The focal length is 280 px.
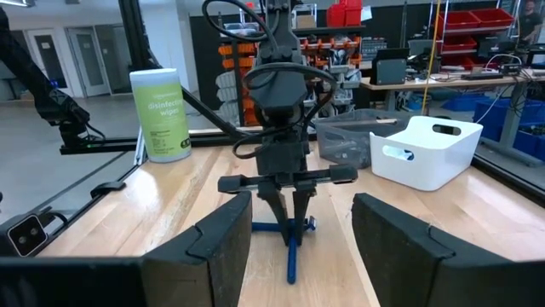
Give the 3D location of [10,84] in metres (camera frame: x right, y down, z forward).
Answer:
(-4.578, -1.216, 4.774)

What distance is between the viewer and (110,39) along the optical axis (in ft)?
16.067

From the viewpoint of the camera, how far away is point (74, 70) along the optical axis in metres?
4.831

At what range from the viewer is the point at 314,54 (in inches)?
94.32

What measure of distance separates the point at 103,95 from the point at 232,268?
6162mm

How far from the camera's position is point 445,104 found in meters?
3.416

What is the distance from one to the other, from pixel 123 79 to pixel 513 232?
19.474 ft

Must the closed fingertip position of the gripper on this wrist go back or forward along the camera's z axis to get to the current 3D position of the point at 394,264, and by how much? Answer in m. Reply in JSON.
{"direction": "back", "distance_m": 0.036}

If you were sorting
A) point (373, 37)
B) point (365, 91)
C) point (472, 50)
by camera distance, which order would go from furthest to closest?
point (373, 37) → point (472, 50) → point (365, 91)

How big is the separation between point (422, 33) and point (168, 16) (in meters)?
3.810

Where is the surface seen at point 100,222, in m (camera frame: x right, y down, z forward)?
(-0.275, 0.108, 0.438)

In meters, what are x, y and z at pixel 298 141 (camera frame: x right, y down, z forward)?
(0.031, -0.016, 0.335)

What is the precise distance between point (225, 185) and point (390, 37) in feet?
14.482

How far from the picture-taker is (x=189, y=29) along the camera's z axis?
4.232m

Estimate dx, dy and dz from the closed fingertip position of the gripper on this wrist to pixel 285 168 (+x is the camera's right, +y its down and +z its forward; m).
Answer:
(0.004, -0.002, 0.216)

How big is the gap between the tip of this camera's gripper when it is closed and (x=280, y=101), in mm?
200

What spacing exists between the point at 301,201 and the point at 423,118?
1.365ft

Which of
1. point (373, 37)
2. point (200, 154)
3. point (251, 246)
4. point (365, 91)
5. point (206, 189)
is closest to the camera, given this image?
point (251, 246)

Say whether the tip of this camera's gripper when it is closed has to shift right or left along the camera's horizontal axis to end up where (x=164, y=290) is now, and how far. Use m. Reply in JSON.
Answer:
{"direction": "left", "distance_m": 0.027}

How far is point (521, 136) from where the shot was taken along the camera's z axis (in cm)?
263.8

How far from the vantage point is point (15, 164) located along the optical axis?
3.024m

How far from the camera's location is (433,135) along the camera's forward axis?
1.979ft

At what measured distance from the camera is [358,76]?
235.3 centimetres

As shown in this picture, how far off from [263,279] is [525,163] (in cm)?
334.7

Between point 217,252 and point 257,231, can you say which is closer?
point 217,252

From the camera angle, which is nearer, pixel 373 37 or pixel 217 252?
pixel 217 252

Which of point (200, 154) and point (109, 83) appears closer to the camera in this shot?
point (200, 154)
